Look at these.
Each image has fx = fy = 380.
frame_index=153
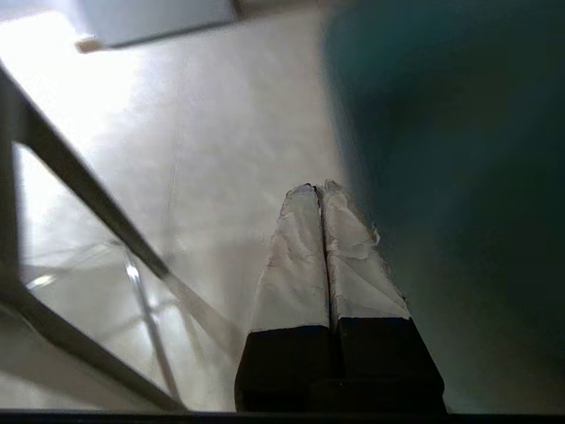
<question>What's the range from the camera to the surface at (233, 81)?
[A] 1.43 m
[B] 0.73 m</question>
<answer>A</answer>
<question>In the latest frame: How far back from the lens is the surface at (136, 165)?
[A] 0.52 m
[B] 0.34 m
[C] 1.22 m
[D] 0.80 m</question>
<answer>C</answer>
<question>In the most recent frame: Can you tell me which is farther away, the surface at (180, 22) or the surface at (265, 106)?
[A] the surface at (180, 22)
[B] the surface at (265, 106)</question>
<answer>A</answer>
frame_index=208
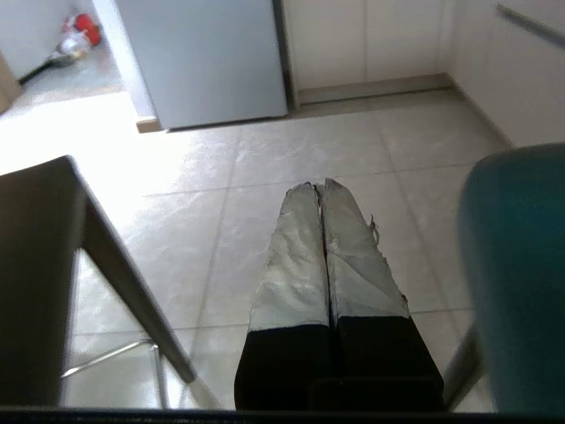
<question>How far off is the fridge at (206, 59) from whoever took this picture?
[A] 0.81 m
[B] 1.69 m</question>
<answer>B</answer>
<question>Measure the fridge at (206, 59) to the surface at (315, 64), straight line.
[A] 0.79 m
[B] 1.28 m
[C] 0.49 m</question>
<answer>C</answer>
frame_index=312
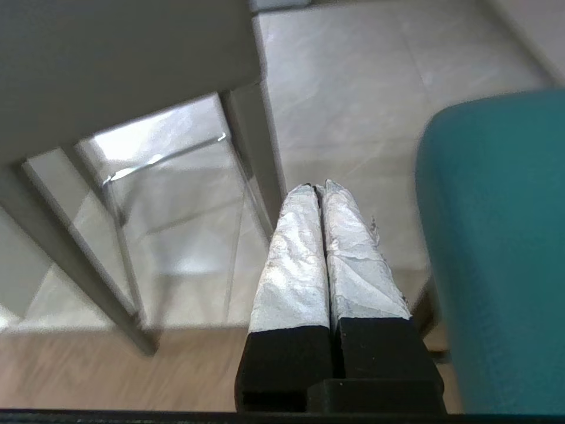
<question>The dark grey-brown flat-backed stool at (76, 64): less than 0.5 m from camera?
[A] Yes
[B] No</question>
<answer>A</answer>
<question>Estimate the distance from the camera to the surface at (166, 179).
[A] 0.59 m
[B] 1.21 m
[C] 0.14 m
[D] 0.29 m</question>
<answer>B</answer>
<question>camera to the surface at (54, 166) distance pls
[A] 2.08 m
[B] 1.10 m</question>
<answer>B</answer>
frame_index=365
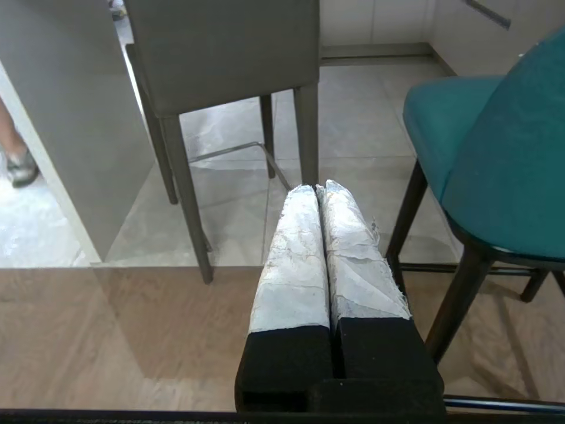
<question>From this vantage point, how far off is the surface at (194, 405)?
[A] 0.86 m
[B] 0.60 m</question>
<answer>A</answer>
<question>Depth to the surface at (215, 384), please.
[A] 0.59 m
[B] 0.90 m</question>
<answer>B</answer>
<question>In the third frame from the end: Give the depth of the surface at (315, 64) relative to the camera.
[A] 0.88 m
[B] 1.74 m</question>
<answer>B</answer>
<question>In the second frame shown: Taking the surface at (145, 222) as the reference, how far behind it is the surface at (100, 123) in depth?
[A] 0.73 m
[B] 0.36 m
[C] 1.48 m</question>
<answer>A</answer>
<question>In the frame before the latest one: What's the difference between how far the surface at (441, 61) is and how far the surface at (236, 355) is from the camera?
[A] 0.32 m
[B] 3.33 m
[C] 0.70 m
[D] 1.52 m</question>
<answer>C</answer>
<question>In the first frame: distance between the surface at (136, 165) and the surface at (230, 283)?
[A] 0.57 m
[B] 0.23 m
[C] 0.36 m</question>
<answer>A</answer>
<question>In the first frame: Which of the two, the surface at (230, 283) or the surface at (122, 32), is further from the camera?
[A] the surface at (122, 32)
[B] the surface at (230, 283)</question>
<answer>A</answer>
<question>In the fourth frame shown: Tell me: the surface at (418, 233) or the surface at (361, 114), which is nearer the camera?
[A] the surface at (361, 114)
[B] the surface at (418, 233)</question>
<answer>B</answer>
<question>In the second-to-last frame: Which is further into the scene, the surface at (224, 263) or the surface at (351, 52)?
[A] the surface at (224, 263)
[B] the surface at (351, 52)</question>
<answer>B</answer>
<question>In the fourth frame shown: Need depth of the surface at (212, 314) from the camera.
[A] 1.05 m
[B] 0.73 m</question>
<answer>A</answer>
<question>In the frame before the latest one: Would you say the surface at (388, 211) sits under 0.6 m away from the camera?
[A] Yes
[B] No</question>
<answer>B</answer>
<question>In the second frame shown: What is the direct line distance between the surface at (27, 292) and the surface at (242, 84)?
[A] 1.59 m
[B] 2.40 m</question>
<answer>A</answer>
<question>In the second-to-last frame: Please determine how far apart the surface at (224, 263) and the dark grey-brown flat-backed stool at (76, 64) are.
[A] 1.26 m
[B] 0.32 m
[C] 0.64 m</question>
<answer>C</answer>
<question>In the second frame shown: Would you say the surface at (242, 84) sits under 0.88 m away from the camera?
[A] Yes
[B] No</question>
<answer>B</answer>
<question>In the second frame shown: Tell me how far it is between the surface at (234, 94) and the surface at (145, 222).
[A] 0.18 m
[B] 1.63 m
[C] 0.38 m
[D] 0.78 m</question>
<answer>D</answer>
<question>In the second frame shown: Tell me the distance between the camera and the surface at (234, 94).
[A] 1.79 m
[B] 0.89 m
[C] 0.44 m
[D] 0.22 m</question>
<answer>A</answer>
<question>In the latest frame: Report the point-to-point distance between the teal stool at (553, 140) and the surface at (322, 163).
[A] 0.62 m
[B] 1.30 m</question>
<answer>B</answer>
